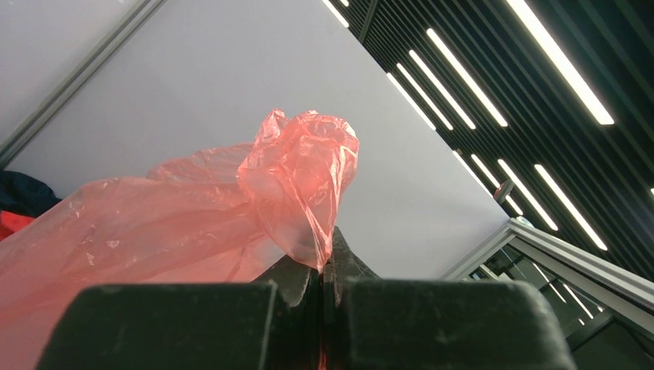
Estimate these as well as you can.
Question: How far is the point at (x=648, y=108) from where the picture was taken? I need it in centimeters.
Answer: Around 179.0 centimeters.

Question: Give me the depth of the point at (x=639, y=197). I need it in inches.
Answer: Around 93.5 inches.

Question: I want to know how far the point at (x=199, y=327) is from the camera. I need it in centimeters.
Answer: Around 3.1 centimeters.

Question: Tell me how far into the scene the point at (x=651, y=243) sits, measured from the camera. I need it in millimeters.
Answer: Around 2666 millimeters.

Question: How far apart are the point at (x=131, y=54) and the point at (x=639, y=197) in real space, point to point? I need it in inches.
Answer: Around 125.1 inches.

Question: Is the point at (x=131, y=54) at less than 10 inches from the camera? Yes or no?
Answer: No.

